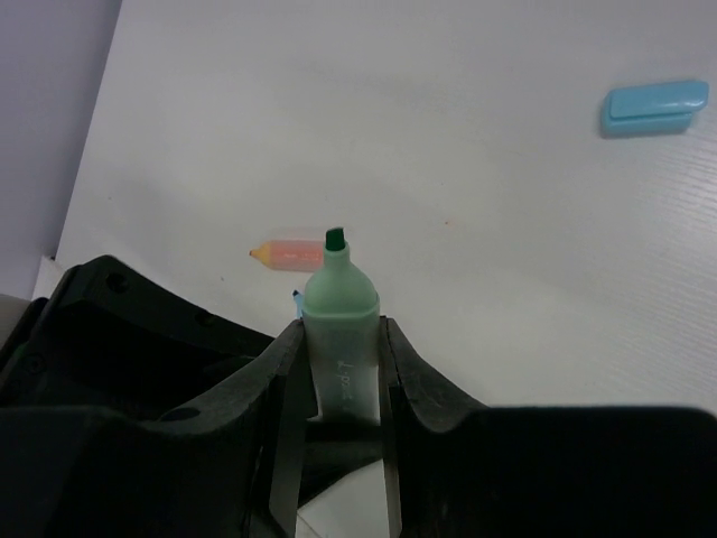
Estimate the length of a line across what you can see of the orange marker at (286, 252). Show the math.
True size ≈ 2.5 cm
Edges: (285, 270), (287, 240)
Size in pixels = √((287 − 285)² + (270 − 240)²) = 30 px
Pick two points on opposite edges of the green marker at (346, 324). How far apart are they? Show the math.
True size ≈ 2.2 cm
Edges: (305, 324), (378, 324)
Size in pixels = 378 − 305 = 73 px
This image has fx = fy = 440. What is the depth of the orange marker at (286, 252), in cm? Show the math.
Depth = focal length × true size ÷ size in pixels = 440 × 2.5 ÷ 30 = 36.7 cm
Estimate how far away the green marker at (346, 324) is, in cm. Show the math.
Depth = focal length × true size ÷ size in pixels = 440 × 2.2 ÷ 73 = 13.3 cm
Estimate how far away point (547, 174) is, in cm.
25.8
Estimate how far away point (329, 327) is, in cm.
12.9
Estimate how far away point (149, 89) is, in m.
0.507
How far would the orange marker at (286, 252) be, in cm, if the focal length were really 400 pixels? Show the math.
Depth = focal length × true size ÷ size in pixels = 400 × 2.5 ÷ 30 = 33.3 cm
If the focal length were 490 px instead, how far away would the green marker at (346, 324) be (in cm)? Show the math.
Depth = focal length × true size ÷ size in pixels = 490 × 2.2 ÷ 73 = 14.8 cm
